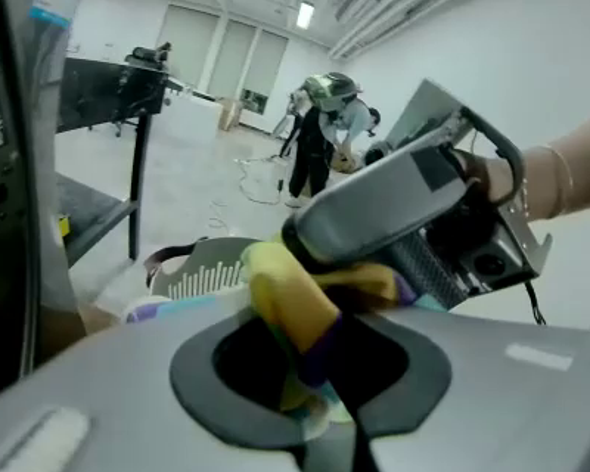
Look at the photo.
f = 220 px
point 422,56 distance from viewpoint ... 164.0 centimeters
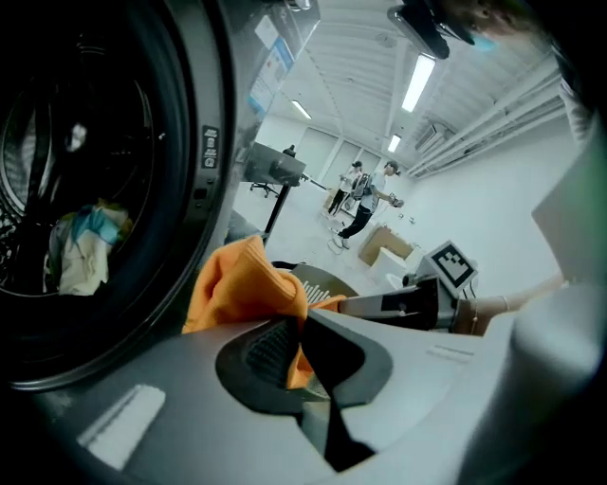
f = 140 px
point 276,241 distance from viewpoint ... 167.7 centimeters
